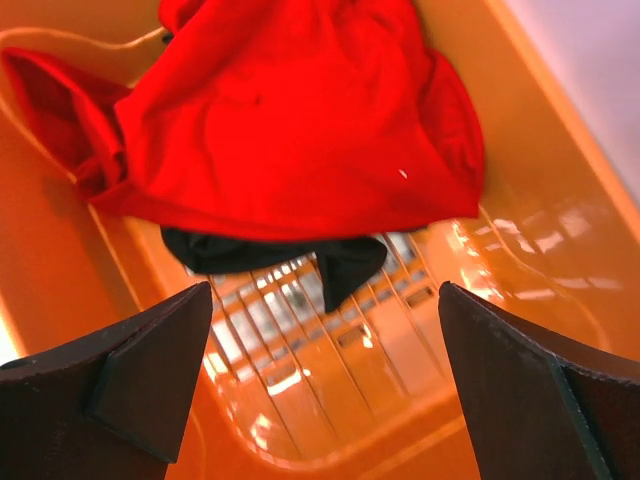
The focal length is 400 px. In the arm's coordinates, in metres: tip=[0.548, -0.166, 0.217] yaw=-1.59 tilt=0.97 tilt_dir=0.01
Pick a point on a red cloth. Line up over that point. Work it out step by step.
Red cloth: pixel (290, 120)
Spot straight below the gripper: (336, 287)
Gap right in the picture ≈ -0.025 m
Gap up in the picture ≈ 0.101 m
Picture right, in the arm's axes = (cos(yaw), sin(yaw)) = (cos(-1.59), sin(-1.59)) = (-0.019, -1.000)
Picture up, in the arm's axes = (-sin(yaw), cos(yaw)) = (1.000, -0.019)
Move = gap right * picture right + gap up * picture up = -0.025 * (-0.019, -1.000) + 0.101 * (1.000, -0.019) = (0.101, 0.023) m
Goal = tip + move = (0.548, -0.166) + (0.101, 0.023) = (0.649, -0.143) m
Distance to move = sqrt(0.101^2 + 0.023^2) = 0.104 m
Lined up before moving (within 0.02 m)? 0.104 >= 0.02, so no
